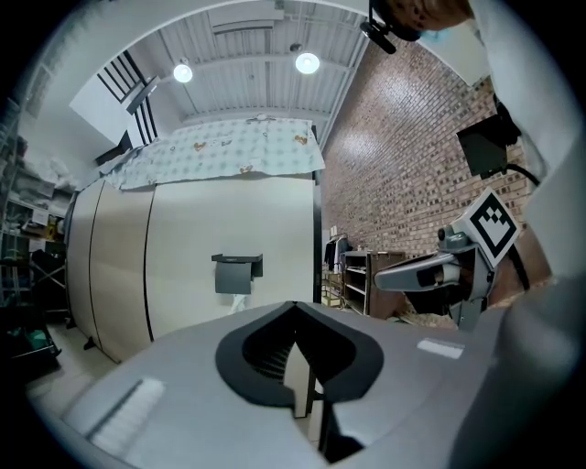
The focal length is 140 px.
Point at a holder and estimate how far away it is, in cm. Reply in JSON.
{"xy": [235, 272], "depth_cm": 44.5}
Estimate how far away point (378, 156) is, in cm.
218.0
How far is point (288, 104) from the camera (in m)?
3.934
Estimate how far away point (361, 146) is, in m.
2.735
